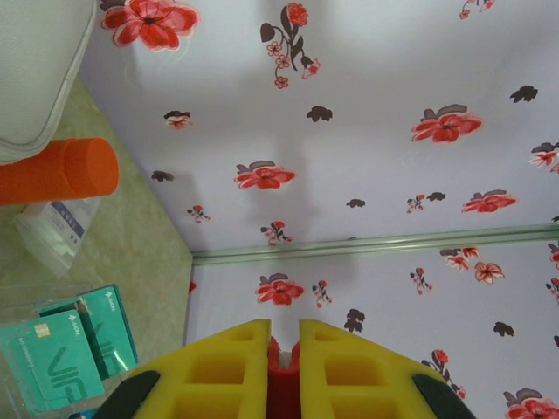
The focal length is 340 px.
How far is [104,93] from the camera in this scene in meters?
0.503

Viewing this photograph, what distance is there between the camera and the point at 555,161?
683 mm

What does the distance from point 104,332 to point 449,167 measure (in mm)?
653

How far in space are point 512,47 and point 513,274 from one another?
1.888 ft

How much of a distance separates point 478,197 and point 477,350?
0.337 metres

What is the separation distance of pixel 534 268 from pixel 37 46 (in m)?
1.029

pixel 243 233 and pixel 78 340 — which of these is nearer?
pixel 78 340

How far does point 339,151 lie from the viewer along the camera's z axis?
63.3 cm

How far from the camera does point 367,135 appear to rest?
60.5cm

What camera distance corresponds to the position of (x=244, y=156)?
0.629 m

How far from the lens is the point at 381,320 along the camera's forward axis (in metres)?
0.795

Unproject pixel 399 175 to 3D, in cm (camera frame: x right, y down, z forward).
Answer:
(24.4, -6.8, 69.6)

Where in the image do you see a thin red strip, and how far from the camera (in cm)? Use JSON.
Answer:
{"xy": [285, 385], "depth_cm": 6.6}

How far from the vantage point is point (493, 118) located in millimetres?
584

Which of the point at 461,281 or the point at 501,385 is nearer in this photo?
the point at 501,385

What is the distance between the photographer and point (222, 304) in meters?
0.851

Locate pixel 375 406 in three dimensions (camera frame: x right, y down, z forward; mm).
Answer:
(17, 34, 59)

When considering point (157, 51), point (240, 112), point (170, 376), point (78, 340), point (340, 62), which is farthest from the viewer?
point (240, 112)
